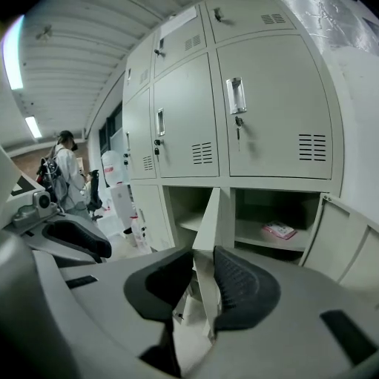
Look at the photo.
Query: The pink packet @ 280,231 to the surface at 260,136, how far? I need it in cm.
Result: 38.6 cm
Query: How far from the surface at 211,153 is the surface at 141,242? I need it in cm.
Result: 148.4 cm
Query: Estimate the distance from the camera to the pink packet @ 280,231. I need it in cm.
Result: 36.0 cm
Query: From this vantage point, how far off is the surface at 165,227? I need it in cm.
Result: 58.2 cm
Query: Which is further into the scene, the surface at 260,136 or the surface at 273,238?
Result: the surface at 273,238
